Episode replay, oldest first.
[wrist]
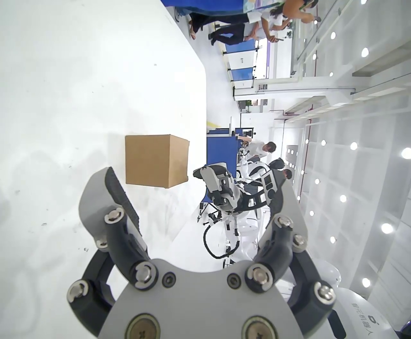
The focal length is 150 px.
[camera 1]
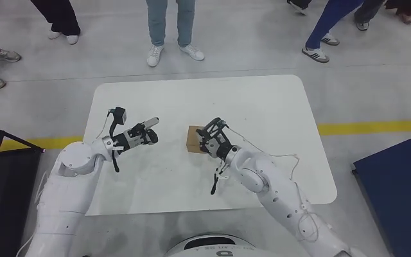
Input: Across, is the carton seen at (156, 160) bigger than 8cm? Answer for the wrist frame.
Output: yes
